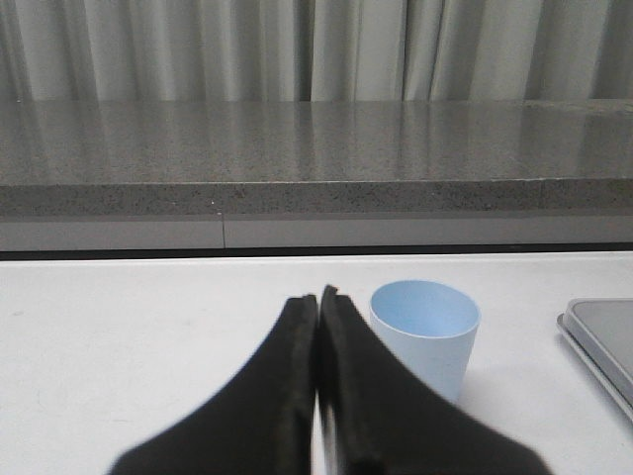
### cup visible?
Yep.

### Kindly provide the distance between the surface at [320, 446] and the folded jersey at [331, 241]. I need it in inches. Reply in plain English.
I can't spot any folded jersey.

